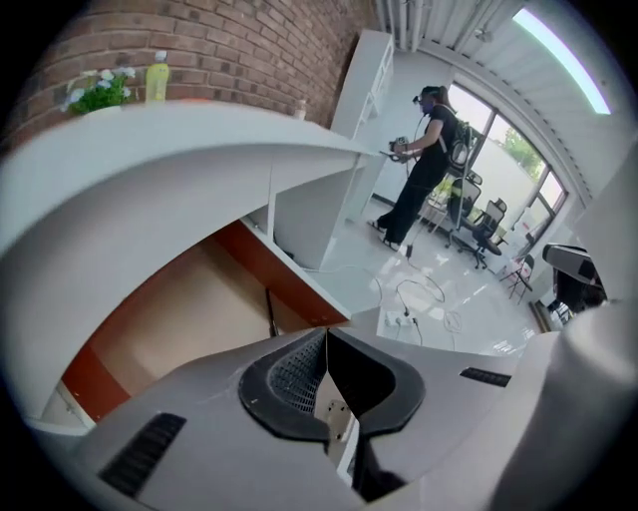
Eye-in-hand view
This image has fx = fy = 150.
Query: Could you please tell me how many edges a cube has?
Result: 12 edges
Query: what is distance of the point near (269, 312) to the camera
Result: The point near (269, 312) sits about 24.5 cm away.
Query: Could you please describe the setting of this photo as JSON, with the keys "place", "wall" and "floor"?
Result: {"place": "indoor room with white furniture and large windows", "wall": "brick-patterned on one side", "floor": "pale and shiny"}
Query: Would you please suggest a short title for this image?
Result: Gripper's View of a Bright Workspace
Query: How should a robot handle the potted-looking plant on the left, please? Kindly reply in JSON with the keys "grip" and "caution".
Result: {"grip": "hold it gently by its base or container", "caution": "avoid crushing or pulling the flowers and leaves"}
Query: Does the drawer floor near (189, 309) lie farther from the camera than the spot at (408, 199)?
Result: No
